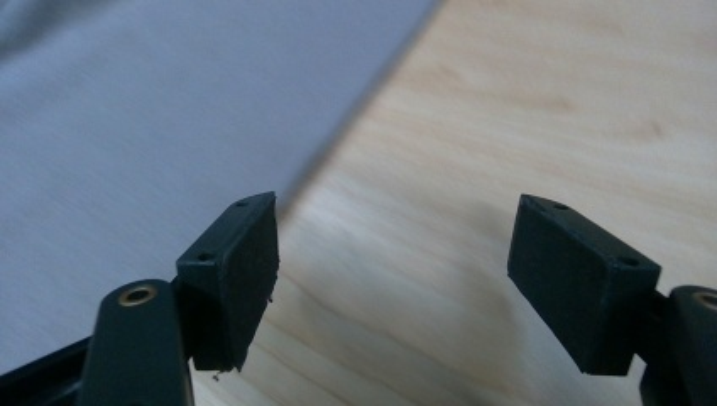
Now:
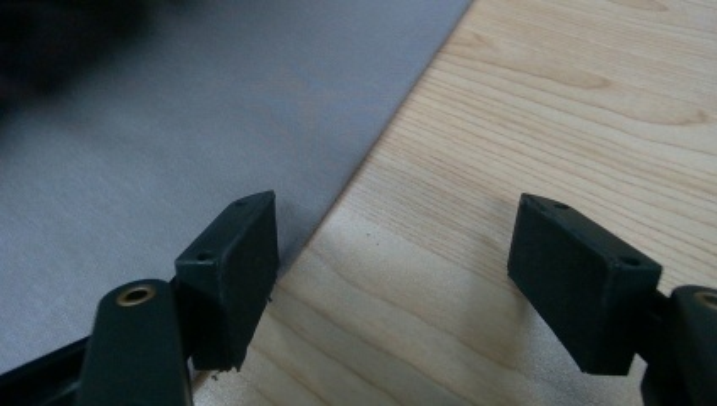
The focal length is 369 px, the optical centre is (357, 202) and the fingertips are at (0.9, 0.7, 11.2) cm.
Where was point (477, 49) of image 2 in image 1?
[442, 79]
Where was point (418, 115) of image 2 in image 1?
[384, 141]
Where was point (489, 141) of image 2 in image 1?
[455, 161]
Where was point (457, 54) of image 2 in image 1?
[421, 83]
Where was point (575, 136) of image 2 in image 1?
[538, 154]
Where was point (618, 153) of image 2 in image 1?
[579, 168]
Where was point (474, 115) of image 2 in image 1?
[439, 139]
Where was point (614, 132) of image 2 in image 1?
[576, 150]
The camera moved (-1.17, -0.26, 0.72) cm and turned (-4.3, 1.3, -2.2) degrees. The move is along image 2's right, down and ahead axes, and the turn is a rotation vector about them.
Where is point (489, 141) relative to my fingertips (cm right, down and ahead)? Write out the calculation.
In image 1: (455, 161)
Lens distortion: small
Without the rotation = (455, 161) rotated by (4.3, -1.3, 2.2) degrees = (449, 137)
Shift in x = 449 - 489 = -40 px
Pixels from centre = 449 - 357 = 92 px
Depth = (focal length × move right - pixels from centre × move ahead) / shift = (369 × (-1.17) - 92 × 0.72) / (-40) = (-431.73 - 66.24) / (-40) = -497.97 / (-40) = 12.4 cm
Right of the camera = (x - centre x) × depth / focal length = (489 - 357) × 12.4 / 369 = 4.4 cm
Down from the camera = (y - centre y) × depth / focal length = (141 - 202) × 12.4 / 369 = -2.0 cm
From the fingertips = (right, down, depth) - fingertips = (4.4, -2.0, 12.4) - (0.9, 0.7, 11.2) = (3.5, -2.7, 1.2) cm
Between the fingers? no
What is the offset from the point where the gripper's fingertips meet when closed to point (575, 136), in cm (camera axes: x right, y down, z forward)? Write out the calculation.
In image 1: (538, 154)
Lens distortion: small
Without the rotation = (538, 154) rotated by (4.3, -1.3, 2.2) degrees = (532, 133)
Shift in x = 532 - 575 = -43 px
Pixels from centre = 532 - 357 = 175 px
Depth = (focal length × move right - pixels from centre × move ahead) / shift = (369 × (-1.17) - 175 × 0.72) / (-43) = (-431.73 - 126) / (-43) = -557.73 / (-43) = 13.0 cm
Right of the camera = (x - centre x) × depth / focal length = (575 - 357) × 13.0 / 369 = 7.7 cm
Down from the camera = (y - centre y) × depth / focal length = (136 - 202) × 13.0 / 369 = -2.3 cm
From the fingertips = (right, down, depth) - fingertips = (7.7, -2.3, 13.0) - (0.9, 0.7, 11.2) = (6.8, -3.0, 1.8) cm
Between the fingers? no
